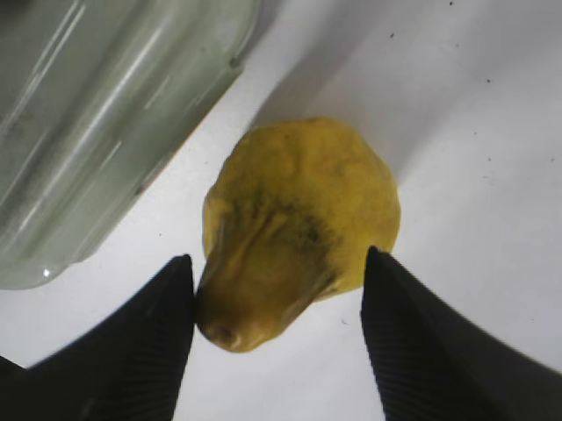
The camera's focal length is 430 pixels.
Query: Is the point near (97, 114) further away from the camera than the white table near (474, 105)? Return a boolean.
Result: False
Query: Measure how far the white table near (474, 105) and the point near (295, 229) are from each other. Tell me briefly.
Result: approx 3.8 inches
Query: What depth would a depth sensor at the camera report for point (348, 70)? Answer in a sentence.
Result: Point (348, 70) sits about 6.6 inches away.
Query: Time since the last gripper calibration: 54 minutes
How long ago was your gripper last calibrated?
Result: 54 minutes ago
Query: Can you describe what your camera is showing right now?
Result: A rounded, yellow-brown object with an uneven surface sits on a pale, speckled surface, close to my dark gripper fingers. Part of a grey-green container with a rounded corner is visible at the upper left.
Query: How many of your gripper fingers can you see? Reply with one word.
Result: Two
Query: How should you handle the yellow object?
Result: Close the fingers around it gently, since it may be soft and could be squashed.
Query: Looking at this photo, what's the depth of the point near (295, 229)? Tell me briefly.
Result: Looks like 4.8 inches.
